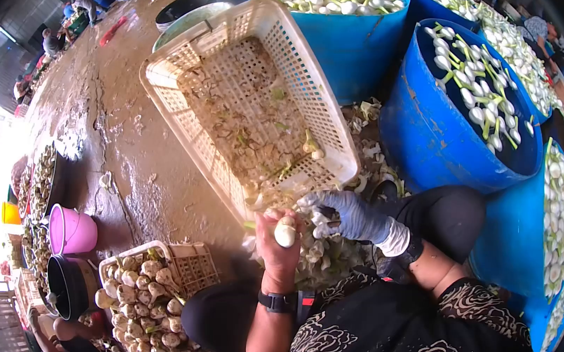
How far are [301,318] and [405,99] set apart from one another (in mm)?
604

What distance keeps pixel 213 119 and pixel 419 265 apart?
672mm

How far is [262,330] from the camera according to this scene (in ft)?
0.97

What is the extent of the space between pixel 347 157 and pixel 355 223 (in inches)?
11.96

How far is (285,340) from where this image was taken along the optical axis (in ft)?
0.94

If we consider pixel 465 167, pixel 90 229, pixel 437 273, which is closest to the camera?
pixel 437 273

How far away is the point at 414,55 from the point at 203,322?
74.4 centimetres

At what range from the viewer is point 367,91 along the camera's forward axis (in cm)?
77.9

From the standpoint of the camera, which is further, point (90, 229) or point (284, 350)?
point (90, 229)

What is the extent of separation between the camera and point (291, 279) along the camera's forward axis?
34.2 cm

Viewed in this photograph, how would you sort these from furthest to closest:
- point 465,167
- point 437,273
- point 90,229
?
point 90,229 > point 465,167 > point 437,273

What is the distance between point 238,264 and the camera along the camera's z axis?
72.3cm

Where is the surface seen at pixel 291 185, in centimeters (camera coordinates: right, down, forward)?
(2.8, 2.8, 65.0)

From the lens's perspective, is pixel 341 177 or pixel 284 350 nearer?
pixel 284 350

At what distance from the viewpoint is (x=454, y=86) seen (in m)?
0.37

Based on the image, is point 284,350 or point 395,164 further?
point 395,164

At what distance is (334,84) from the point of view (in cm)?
74.9

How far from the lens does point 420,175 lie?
1.915 feet

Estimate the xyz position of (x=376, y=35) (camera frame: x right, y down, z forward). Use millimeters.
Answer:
(274, -412, 478)

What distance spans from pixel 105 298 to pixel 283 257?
57.2cm

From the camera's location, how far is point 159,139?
2.875 feet

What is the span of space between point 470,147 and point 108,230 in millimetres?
1363

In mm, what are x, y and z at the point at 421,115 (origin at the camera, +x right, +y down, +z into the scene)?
(357, -162, 451)
